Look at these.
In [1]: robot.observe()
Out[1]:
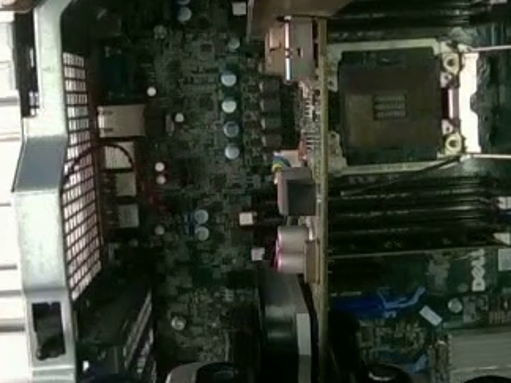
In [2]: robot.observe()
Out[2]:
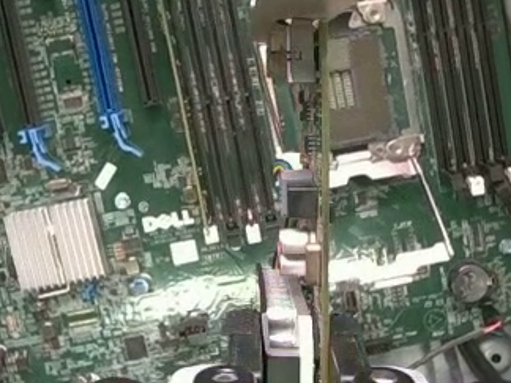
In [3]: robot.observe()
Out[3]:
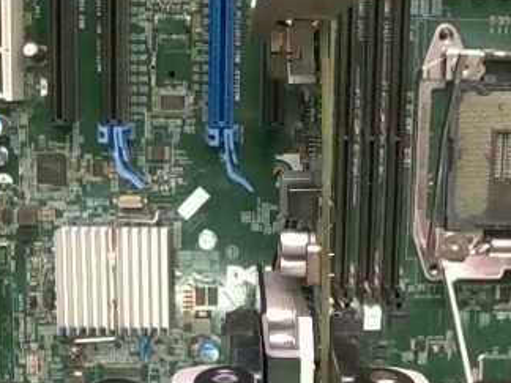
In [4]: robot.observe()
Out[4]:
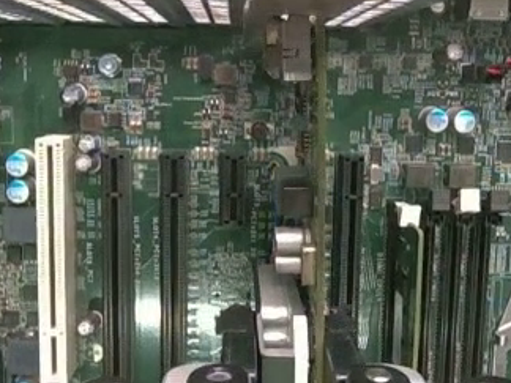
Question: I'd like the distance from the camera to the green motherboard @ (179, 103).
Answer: 21.7 centimetres

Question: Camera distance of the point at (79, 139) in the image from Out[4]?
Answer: 21.6 centimetres

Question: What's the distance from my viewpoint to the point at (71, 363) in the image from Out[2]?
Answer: 33.8 centimetres

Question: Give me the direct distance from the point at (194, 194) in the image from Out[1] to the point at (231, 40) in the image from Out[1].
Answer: 9.1 centimetres

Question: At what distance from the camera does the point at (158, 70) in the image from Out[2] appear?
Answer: 31.1 centimetres

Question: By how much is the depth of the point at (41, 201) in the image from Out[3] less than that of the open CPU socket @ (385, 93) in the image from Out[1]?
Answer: 10.7 centimetres

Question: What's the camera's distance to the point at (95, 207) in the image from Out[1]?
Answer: 32.2 centimetres

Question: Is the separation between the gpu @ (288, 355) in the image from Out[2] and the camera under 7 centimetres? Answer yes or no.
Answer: No

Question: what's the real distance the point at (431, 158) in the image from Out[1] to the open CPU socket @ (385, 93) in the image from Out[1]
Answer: 4.6 centimetres

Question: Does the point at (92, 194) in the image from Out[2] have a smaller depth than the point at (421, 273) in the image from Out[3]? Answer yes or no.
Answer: No

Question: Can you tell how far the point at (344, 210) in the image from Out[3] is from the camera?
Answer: 24.7 centimetres

